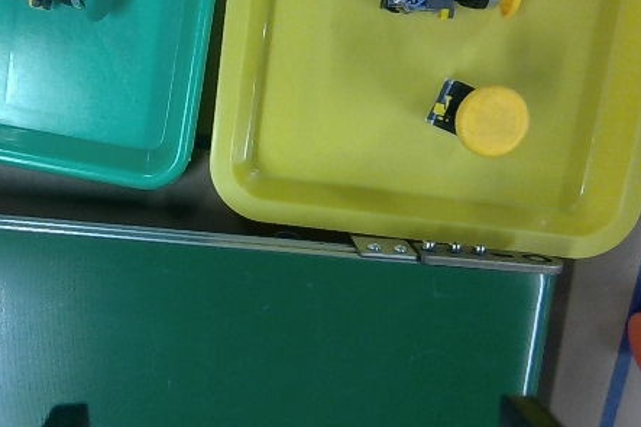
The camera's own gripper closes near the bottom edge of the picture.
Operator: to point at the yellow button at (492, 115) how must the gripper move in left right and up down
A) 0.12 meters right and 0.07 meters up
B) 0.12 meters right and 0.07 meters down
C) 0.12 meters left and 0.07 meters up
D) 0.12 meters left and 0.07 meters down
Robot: A) 0.12 meters right and 0.07 meters up
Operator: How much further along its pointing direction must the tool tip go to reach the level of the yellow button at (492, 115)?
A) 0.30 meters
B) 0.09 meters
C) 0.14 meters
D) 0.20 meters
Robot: D) 0.20 meters
